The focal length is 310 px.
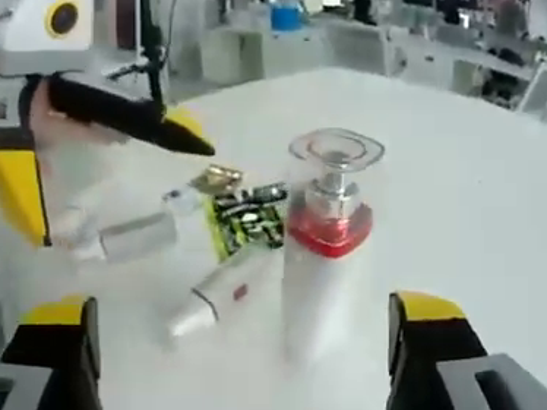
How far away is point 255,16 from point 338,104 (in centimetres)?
301.5

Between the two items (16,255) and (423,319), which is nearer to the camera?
(423,319)

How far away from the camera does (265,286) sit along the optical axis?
28.3 cm

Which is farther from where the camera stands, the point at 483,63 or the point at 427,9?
the point at 427,9

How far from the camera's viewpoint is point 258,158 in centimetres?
49.4

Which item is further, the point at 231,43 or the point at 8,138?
the point at 231,43

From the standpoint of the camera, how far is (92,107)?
19.2 cm

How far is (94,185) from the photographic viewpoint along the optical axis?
43.0 cm

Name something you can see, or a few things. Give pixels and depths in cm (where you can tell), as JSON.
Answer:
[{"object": "counter", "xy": [541, 249]}, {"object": "tall bottle", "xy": [325, 249], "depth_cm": 14.6}, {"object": "small tube", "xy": [220, 296], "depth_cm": 24.0}]

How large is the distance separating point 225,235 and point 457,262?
0.848 feet

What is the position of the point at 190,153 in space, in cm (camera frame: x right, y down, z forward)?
(-6.2, -3.9, 22.5)

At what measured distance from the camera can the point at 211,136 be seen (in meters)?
0.57

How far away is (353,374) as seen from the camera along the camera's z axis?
8.14 inches

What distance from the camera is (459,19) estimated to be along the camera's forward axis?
3215 millimetres

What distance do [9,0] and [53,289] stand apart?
10.74 inches

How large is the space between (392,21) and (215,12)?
2833 mm

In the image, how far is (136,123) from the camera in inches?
8.10

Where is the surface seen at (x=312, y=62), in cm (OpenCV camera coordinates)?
(38.0, -130.0, 263.7)
